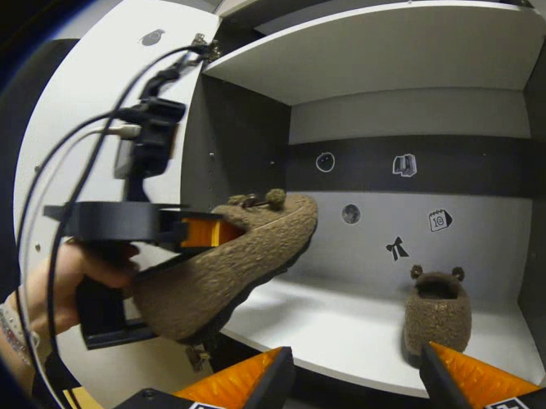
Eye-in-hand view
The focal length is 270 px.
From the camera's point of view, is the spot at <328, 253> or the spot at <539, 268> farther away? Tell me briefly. Looks like the spot at <328, 253>.
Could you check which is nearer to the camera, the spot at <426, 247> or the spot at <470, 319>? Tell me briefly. Looks like the spot at <470, 319>.
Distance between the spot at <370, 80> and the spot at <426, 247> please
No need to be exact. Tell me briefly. About 37 centimeters, straight-line.
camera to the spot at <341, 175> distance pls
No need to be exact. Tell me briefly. Maybe 51 centimeters.
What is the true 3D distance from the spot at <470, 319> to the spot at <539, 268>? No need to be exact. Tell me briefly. I get 17 centimeters.
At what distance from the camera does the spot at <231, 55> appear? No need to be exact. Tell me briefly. It's about 37 centimeters away.
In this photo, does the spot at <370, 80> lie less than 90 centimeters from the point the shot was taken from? Yes
